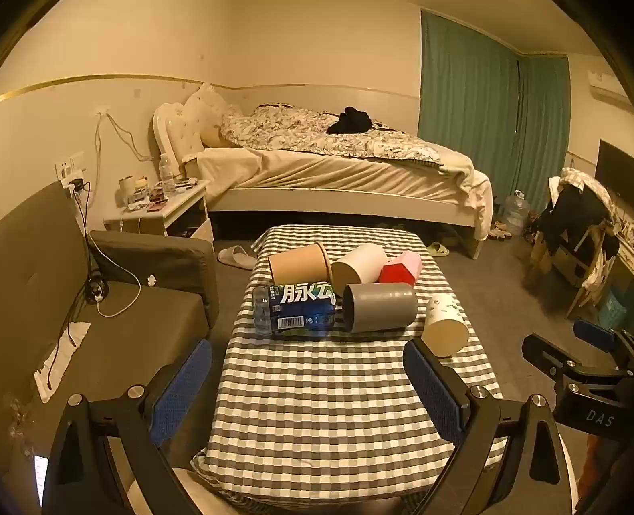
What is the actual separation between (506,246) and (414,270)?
211.6cm

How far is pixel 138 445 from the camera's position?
0.040m

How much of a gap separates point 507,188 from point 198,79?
3.825 m

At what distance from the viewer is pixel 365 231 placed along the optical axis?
0.625 metres

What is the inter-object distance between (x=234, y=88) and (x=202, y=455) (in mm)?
3003

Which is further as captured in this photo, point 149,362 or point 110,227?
point 110,227

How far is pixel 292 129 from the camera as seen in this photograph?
5.303 feet

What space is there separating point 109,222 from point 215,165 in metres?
0.673

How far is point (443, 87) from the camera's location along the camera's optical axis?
208.9cm

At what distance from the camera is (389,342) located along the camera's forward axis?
0.337 metres

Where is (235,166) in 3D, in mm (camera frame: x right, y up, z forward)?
(-450, 520, 1271)

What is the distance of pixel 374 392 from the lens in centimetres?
26.8

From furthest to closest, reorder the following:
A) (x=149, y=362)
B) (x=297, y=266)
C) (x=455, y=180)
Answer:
1. (x=455, y=180)
2. (x=149, y=362)
3. (x=297, y=266)

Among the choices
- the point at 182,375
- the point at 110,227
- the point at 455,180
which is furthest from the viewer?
the point at 455,180

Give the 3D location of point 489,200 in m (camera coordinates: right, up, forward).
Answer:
(1.119, 0.384, 1.286)

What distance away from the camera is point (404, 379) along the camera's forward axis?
283 millimetres

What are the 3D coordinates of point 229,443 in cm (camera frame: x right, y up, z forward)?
(-9.4, -20.0, 19.9)

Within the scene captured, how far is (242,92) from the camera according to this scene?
2.210 metres

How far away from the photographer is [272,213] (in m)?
1.667

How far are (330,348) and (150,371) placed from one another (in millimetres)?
461

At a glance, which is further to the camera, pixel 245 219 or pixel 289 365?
pixel 245 219

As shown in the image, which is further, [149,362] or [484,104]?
[484,104]

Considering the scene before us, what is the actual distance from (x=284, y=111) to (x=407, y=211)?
50.29 inches
